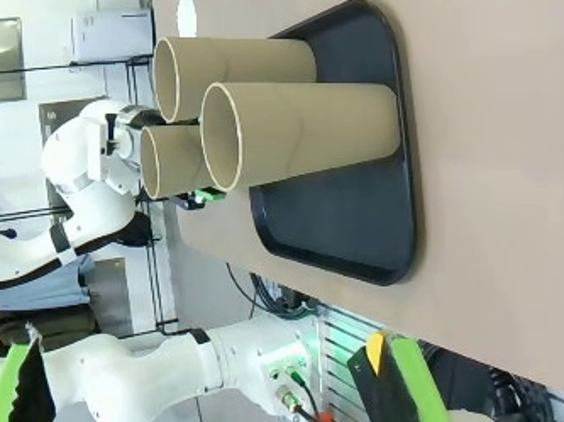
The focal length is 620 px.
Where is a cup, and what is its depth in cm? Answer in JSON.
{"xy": [190, 65], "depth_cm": 57.1}
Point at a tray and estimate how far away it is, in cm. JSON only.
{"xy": [344, 219], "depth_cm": 62.1}
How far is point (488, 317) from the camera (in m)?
0.43
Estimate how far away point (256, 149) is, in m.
0.45
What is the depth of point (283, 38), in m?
0.66
